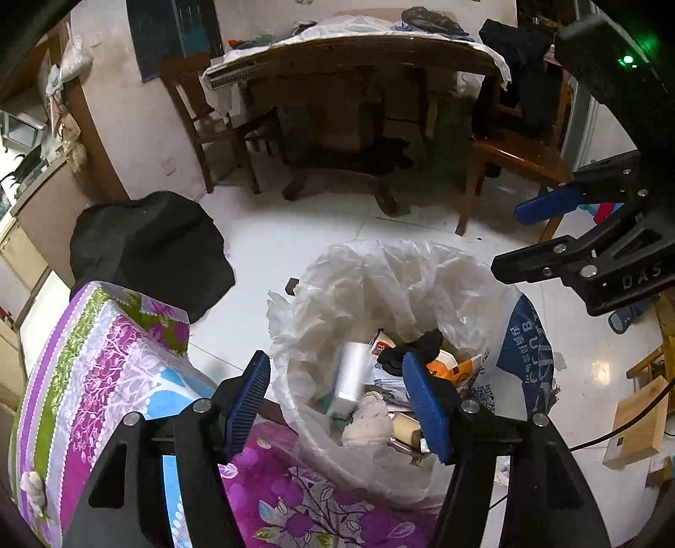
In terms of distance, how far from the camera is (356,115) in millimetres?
935

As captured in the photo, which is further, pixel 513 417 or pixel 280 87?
pixel 280 87

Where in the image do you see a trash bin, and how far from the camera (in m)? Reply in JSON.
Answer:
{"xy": [422, 278], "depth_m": 0.272}

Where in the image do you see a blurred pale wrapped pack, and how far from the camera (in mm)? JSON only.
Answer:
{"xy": [350, 375], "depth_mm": 276}

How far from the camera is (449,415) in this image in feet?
0.231

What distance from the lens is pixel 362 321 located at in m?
0.324

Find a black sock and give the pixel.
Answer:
(418,350)

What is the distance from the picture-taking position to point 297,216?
1.157 metres

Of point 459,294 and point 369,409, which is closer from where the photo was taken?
point 369,409

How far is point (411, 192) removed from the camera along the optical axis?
3.883 feet

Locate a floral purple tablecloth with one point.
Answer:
(106, 363)

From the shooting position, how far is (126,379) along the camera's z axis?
176 mm

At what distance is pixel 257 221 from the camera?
1.176 m

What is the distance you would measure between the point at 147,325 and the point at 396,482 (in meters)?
0.461

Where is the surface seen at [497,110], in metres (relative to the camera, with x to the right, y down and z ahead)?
(0.685, -0.754, 0.753)

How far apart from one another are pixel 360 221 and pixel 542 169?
76.0cm

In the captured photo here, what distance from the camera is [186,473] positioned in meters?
0.043

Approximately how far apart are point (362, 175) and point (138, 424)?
1094 mm

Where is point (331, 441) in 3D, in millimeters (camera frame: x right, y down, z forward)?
(-4, 112, 165)

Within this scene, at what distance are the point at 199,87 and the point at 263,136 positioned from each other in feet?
1.900

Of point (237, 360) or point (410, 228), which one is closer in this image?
point (237, 360)
